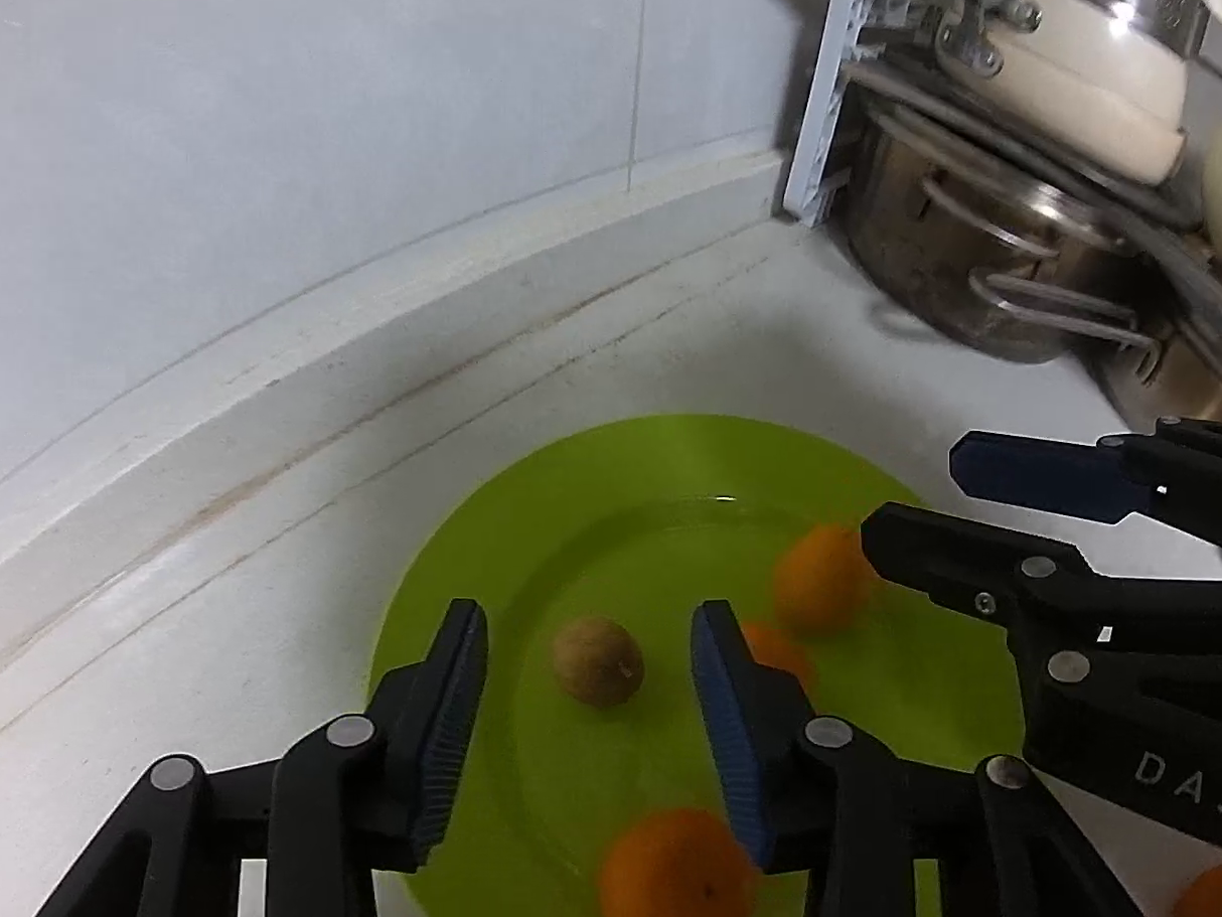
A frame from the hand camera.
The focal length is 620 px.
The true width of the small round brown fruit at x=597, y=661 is 2.7cm.
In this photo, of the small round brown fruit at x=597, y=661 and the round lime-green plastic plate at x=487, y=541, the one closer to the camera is the small round brown fruit.
